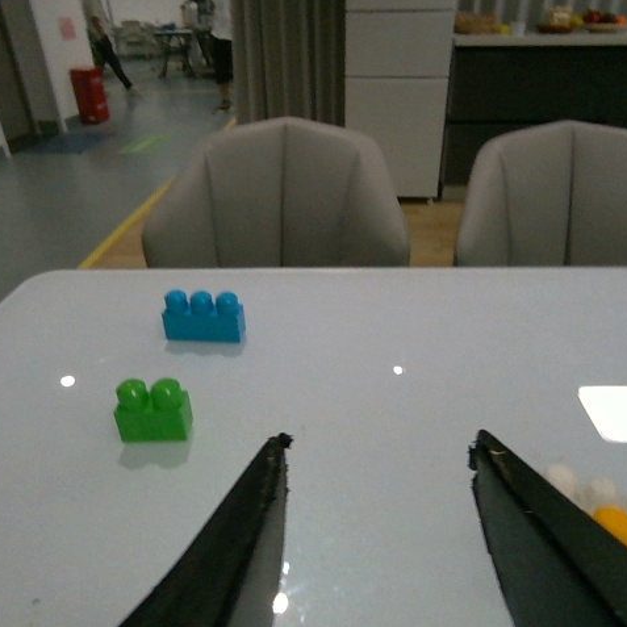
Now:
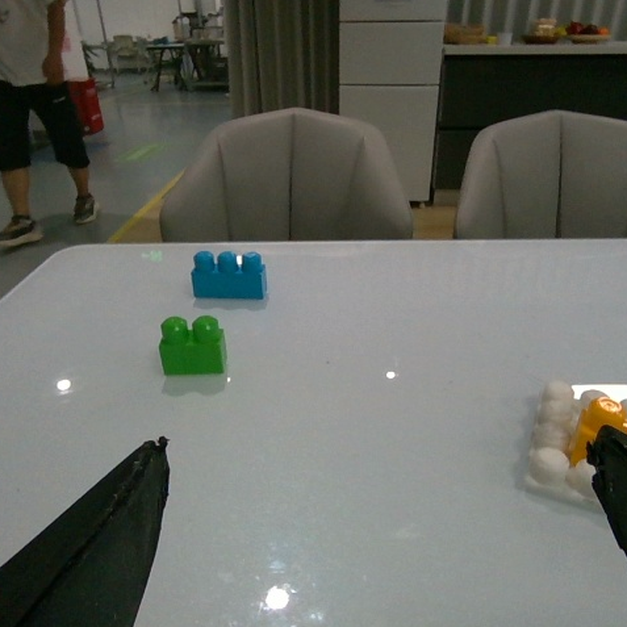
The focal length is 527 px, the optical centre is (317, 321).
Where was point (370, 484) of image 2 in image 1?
[336, 597]
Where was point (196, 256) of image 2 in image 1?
[168, 296]
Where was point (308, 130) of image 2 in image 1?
[300, 143]
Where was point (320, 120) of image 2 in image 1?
[313, 131]
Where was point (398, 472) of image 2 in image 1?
[370, 581]
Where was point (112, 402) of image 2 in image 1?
[62, 476]
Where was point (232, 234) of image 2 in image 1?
[219, 252]
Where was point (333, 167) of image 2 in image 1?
[326, 183]
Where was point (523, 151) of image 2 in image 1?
[532, 166]
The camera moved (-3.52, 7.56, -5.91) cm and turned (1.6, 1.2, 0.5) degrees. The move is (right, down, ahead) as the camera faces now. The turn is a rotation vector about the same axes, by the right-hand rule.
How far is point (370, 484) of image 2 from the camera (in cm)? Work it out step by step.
Match in image 1: (336, 597)
Lens distortion: small
With the camera's turn undone = (336, 597) rotated by (-1.6, -1.2, -0.5) degrees = (328, 616)
Shift in y = 616 - 484 = 132 px
Pixels from centre = 616 - 321 = 295 px
Depth = (focal length · move down - pixels from centre · move ahead) / shift = (527 · 7.56 - 295 · (-5.91)) / 132 = (3984.12 - (-1743.45)) / 132 = 5727.57 / 132 = 43.4 cm
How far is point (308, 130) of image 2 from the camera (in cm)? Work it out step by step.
Match in image 1: (300, 143)
Lens distortion: small
With the camera's turn undone = (300, 143) rotated by (-1.6, -1.2, -0.5) degrees = (288, 159)
Shift in y = 159 - 130 = 29 px
Pixels from centre = 159 - 321 = -162 px
Depth = (focal length · move down - pixels from centre · move ahead) / shift = (527 · 7.56 - (-162) · (-5.91)) / 29 = (3984.12 - 957.42) / 29 = 3026.7 / 29 = 104.4 cm
